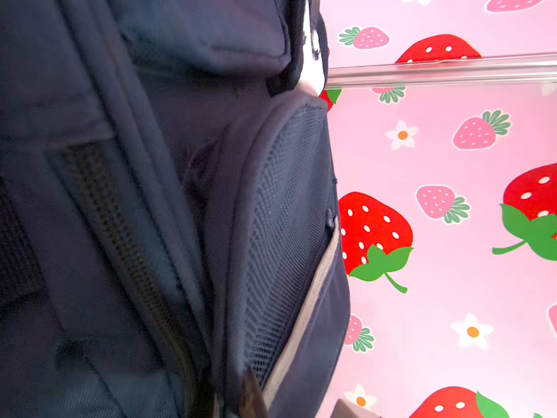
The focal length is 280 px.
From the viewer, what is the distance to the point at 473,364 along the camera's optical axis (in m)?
0.61

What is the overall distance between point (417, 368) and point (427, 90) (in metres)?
0.55

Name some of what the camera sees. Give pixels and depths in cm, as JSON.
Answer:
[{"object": "student bag", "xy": [55, 84], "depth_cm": 4.8}, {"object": "strawberry wall", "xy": [492, 128], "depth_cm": 65.2}]

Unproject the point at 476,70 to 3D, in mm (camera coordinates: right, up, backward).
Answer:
(385, 258, -654)

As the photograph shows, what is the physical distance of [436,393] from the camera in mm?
617

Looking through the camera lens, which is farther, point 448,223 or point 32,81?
point 448,223

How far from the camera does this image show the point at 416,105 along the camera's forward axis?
0.69 m

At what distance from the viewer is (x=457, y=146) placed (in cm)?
66.3

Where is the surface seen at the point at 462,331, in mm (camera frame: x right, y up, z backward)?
(351, -226, -619)

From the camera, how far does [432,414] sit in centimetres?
61.5

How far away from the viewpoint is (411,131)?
27.11 inches

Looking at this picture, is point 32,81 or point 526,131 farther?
point 526,131

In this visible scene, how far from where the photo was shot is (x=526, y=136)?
63.6 centimetres

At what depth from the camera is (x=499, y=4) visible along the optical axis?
20.52 inches

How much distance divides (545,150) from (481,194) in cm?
12.0

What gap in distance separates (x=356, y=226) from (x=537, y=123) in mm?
363

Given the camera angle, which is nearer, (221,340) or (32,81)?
(32,81)

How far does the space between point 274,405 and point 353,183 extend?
23.99 inches
